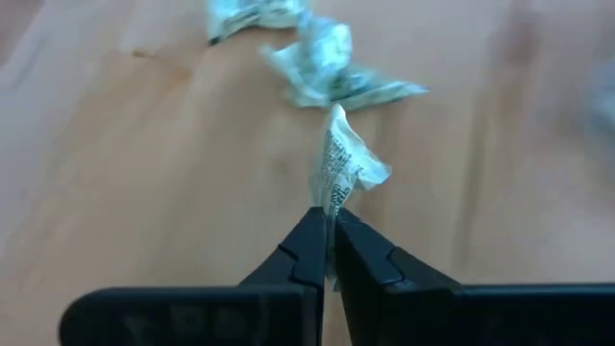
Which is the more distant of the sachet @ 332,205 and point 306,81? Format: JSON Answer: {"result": "point 306,81"}
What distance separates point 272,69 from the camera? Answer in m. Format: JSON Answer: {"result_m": 0.146}
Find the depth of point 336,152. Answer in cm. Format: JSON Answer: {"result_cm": 11.2}
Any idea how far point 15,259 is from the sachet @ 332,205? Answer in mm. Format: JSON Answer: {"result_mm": 128}
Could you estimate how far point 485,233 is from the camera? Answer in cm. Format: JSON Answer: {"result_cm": 12.7}
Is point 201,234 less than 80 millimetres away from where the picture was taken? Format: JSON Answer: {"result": false}
